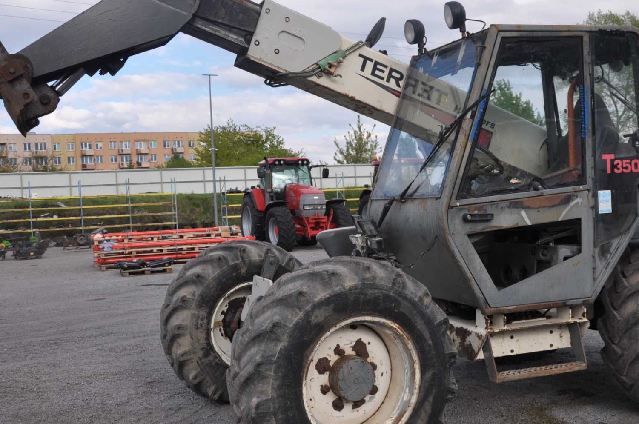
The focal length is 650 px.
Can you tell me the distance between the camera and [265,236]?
21164mm

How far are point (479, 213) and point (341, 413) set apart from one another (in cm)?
150

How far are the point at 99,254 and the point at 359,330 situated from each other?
48.2 feet

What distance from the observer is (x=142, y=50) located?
15.9 ft

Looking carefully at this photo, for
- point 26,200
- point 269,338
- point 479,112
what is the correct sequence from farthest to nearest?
point 26,200 > point 479,112 > point 269,338

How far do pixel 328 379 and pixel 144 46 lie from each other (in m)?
2.73

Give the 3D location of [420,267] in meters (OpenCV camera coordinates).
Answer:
(0.71, 0.39, 4.56)

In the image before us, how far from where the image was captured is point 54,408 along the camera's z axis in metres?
5.32

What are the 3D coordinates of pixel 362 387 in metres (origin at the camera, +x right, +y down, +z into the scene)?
(0.25, 1.00, 3.70)

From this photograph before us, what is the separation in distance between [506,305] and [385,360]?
0.96 metres

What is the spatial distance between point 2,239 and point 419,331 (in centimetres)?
2669

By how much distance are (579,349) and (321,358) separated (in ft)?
6.23

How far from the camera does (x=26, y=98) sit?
176 inches

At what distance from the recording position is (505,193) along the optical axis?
4.22 meters

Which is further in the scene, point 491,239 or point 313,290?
point 491,239

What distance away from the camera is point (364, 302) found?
362cm

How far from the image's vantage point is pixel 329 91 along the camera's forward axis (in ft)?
17.1

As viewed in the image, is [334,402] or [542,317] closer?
[334,402]

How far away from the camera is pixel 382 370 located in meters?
3.81

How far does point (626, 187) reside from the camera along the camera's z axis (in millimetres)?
4521

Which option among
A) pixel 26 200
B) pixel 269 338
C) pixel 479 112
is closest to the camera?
pixel 269 338

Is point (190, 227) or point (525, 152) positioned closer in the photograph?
point (525, 152)

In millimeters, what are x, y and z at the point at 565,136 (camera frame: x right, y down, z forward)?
(1715, -524, 4463)
